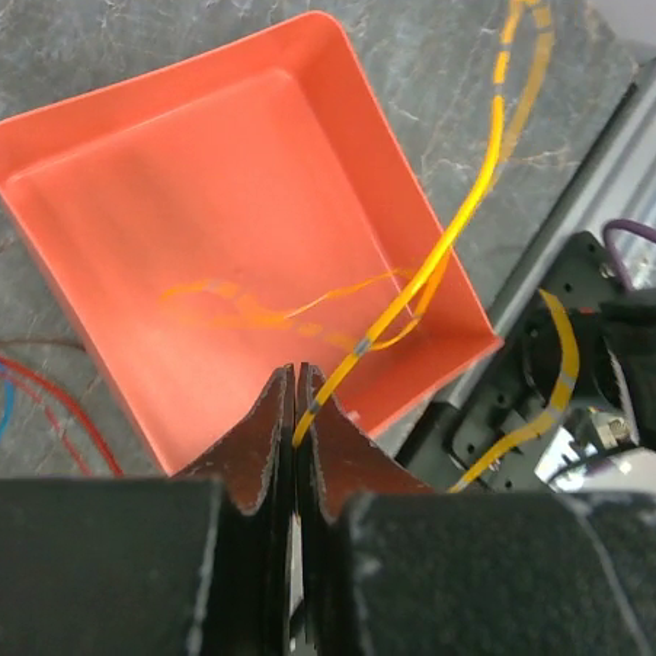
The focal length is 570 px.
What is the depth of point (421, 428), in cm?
36.5
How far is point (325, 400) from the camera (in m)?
0.117
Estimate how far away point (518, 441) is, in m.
0.378
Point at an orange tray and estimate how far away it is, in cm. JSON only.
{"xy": [239, 175], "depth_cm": 32.1}
